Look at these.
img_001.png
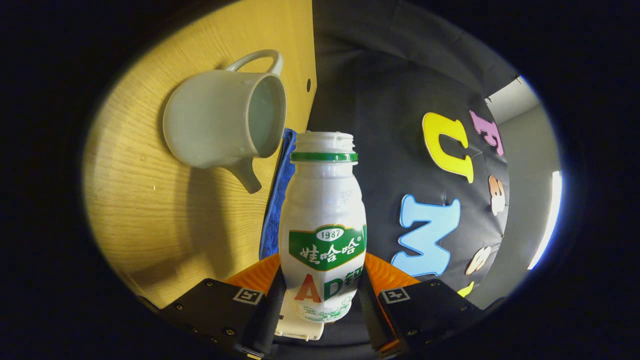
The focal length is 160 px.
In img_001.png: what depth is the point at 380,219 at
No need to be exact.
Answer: 0.45 m
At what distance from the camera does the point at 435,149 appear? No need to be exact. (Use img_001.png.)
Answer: 0.47 m
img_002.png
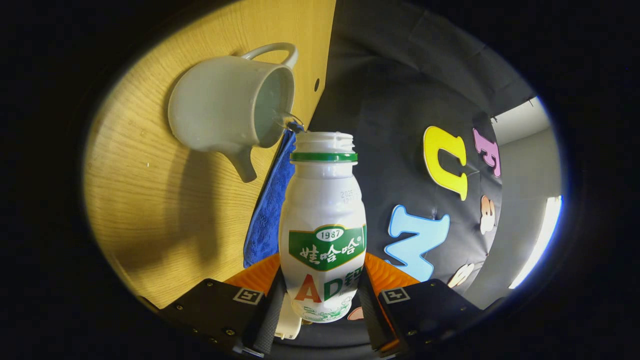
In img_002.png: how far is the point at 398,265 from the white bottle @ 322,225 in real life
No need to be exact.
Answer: 0.53 m
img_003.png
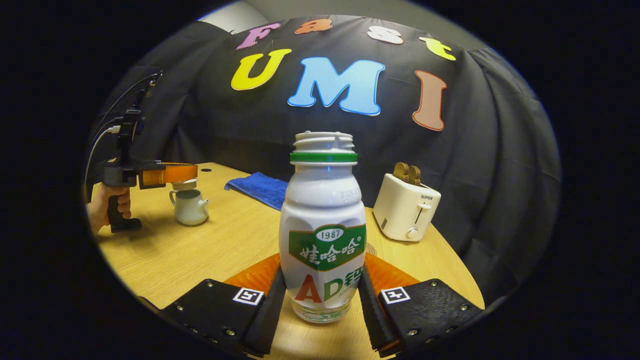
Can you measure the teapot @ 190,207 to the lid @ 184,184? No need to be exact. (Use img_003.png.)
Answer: 0.05 m
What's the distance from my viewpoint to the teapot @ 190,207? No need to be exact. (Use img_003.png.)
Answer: 0.23 m
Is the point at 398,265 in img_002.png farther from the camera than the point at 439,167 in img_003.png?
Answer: no
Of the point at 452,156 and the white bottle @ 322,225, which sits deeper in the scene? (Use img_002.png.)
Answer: the point at 452,156
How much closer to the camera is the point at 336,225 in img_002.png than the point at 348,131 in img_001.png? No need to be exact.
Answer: 0.45 m
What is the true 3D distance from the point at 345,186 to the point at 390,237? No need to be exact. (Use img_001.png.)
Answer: 0.45 m
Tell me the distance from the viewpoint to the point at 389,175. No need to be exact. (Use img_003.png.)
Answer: 0.45 m
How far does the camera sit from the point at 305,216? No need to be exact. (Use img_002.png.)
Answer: 0.08 m
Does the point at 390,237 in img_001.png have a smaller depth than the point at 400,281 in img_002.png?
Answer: no
